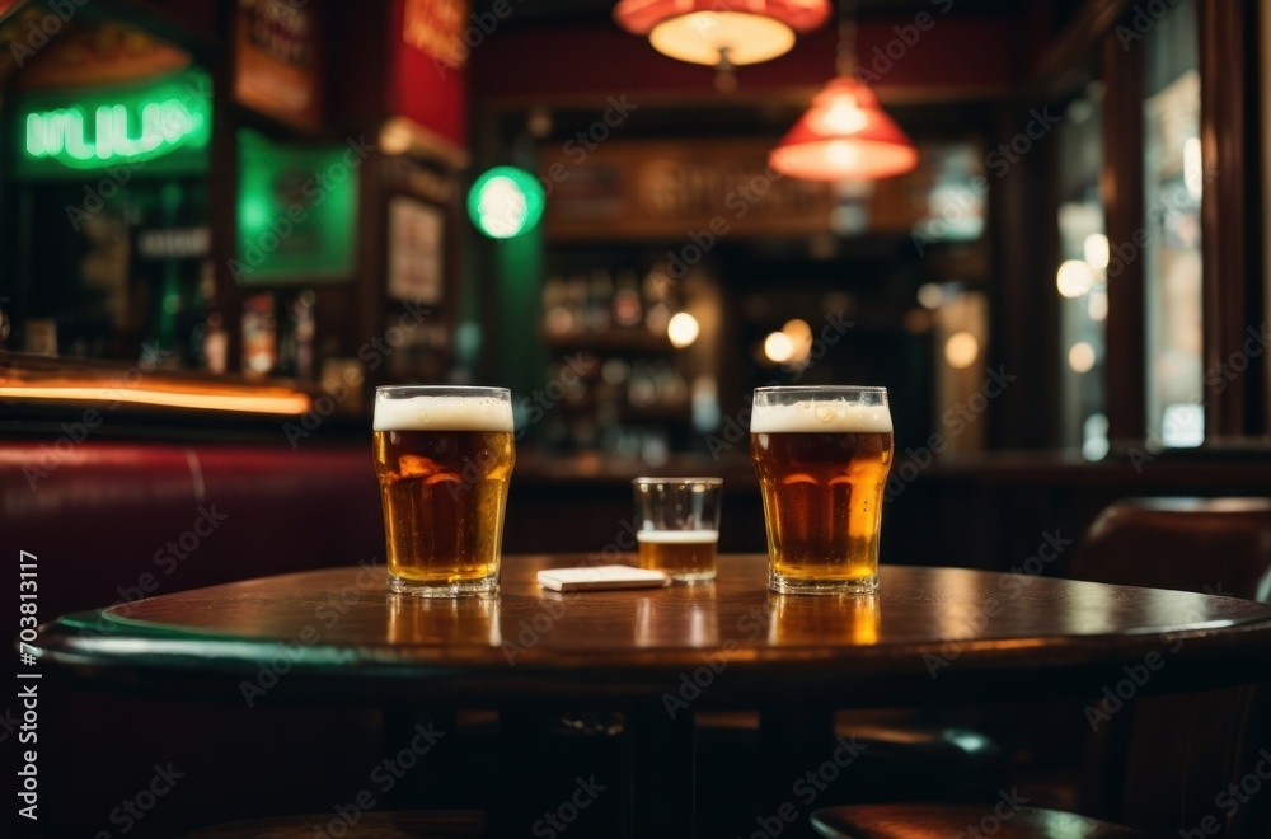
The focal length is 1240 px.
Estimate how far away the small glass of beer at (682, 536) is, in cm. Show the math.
Opposite edges: (677, 477), (677, 582)
Actual size: about 13.0 cm
Apparent size = 582 - 477 = 105 px
Depth = focal length * actual size / apparent size = 1240 * 13.0 / 105 = 153.5 cm
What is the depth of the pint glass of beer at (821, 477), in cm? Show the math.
Opposite edges: (821, 386), (821, 594)
Actual size: about 22.4 cm
Apparent size = 594 - 386 = 208 px
Depth = focal length * actual size / apparent size = 1240 * 22.4 / 208 = 133.5 cm
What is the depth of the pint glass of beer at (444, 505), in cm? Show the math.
Opposite edges: (444, 386), (444, 597)
Actual size: about 22.4 cm
Apparent size = 597 - 386 = 211 px
Depth = focal length * actual size / apparent size = 1240 * 22.4 / 211 = 131.6 cm
